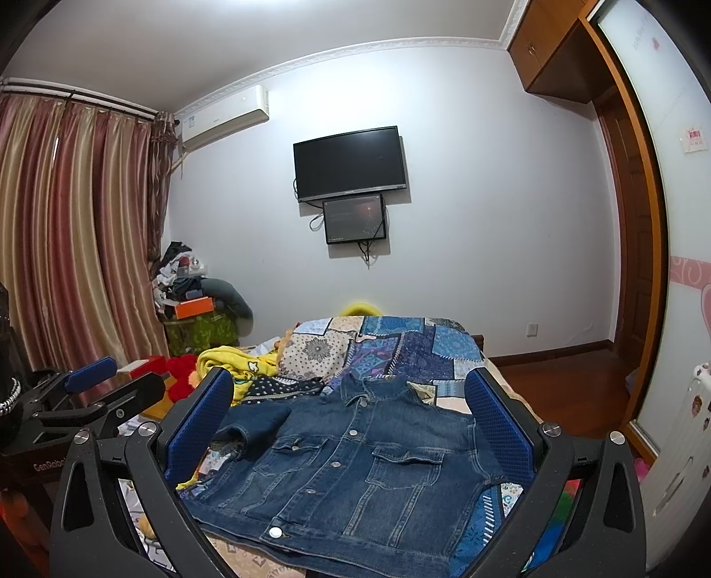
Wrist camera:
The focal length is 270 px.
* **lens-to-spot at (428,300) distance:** 1777 millimetres
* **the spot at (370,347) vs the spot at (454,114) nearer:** the spot at (370,347)
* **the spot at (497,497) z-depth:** 285 millimetres
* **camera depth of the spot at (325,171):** 1690 millimetres
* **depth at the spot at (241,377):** 778 millimetres
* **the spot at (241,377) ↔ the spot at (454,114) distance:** 1975 millimetres
